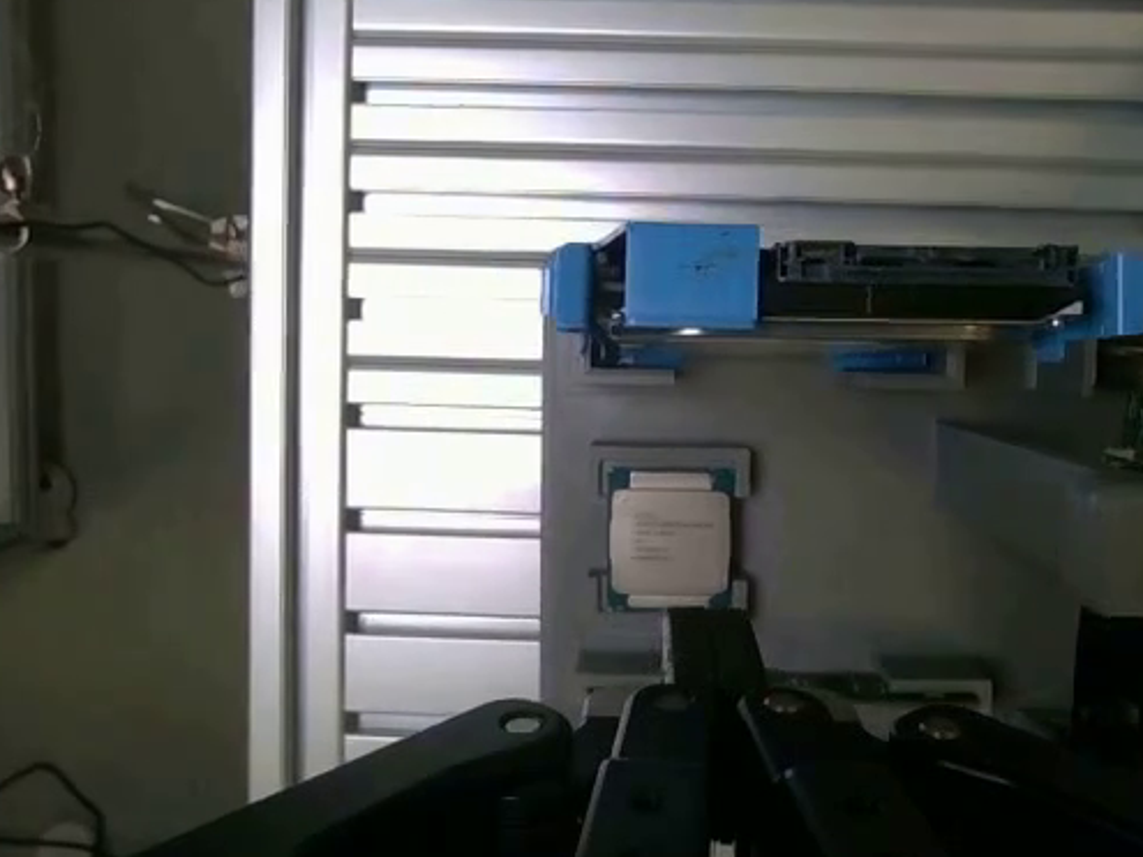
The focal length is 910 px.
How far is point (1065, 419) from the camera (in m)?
0.322
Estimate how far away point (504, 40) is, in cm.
33.4
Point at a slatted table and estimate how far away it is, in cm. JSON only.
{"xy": [816, 1], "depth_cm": 33.0}
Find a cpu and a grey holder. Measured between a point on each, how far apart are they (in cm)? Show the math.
Cpu: pixel (663, 541), depth ~ 31.9 cm
Grey holder: pixel (740, 467), depth ~ 32.2 cm
Gap across the image ~ 3.7 cm
Depth gap = 32.2 - 31.9 = 0.3 cm
Distance = sqrt(gap across the image**2 + depth gap**2) = sqrt(3.7**2 + 0.3**2) = 3.7 cm
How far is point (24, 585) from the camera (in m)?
1.197
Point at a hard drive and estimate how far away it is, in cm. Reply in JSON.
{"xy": [910, 285], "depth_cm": 18.0}
